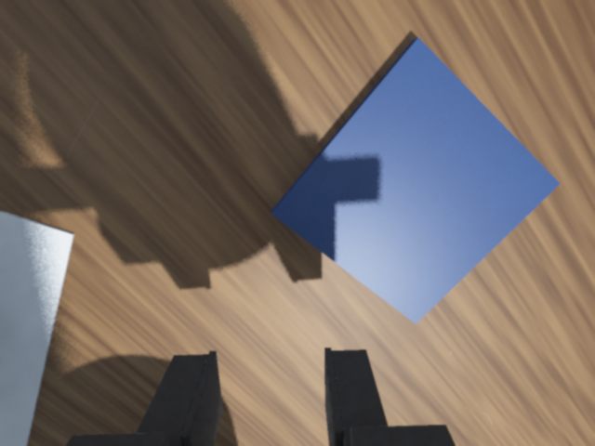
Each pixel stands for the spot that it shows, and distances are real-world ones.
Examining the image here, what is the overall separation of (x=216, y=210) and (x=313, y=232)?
38 mm

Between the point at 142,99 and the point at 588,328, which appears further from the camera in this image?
the point at 588,328

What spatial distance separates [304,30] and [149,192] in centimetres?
8.0

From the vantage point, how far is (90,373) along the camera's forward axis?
0.161 metres

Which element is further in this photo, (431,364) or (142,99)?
(431,364)

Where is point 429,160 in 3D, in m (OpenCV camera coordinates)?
(0.048, -0.023, 0.133)

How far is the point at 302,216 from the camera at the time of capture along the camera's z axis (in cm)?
13.7

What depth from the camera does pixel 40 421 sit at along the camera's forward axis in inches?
6.58

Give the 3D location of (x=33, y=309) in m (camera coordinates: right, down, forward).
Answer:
(-0.106, 0.035, 0.148)

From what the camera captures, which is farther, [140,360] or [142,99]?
[140,360]

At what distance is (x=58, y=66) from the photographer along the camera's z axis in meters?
0.122

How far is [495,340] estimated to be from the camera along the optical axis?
0.166 metres

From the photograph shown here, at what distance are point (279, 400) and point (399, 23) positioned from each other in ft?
0.535

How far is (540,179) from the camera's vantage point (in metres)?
0.138

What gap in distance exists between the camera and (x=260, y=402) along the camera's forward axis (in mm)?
170

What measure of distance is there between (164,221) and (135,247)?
1.6 cm

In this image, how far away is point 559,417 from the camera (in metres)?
0.183
